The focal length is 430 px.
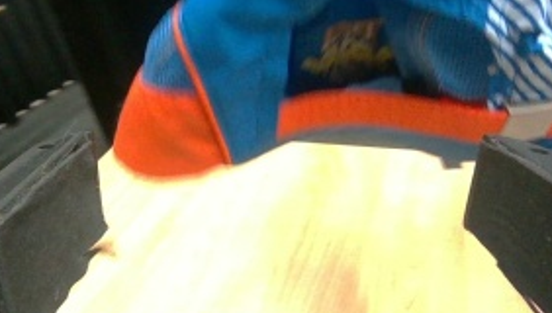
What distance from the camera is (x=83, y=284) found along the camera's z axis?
0.456m

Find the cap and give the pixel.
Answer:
[376,51]

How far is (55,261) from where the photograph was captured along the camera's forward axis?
7.7 centimetres

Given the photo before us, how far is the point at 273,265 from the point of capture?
0.447 meters

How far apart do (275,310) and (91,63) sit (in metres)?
1.377

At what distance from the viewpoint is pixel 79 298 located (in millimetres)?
440

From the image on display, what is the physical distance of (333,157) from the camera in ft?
1.923

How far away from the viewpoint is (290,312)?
0.399 meters

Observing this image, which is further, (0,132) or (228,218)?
(0,132)

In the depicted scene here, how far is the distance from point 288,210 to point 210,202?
0.103m

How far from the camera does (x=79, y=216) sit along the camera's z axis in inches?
3.33

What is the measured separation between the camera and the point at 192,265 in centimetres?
46.0

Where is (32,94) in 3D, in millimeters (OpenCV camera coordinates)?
(-1402, -353, 2327)

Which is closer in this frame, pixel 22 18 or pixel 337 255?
pixel 337 255

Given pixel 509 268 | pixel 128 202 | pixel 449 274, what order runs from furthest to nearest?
1. pixel 128 202
2. pixel 449 274
3. pixel 509 268

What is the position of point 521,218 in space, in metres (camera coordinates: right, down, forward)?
(0.046, 0.012, 0.084)

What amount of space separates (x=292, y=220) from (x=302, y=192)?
0.050 meters

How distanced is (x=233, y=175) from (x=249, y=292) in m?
0.198
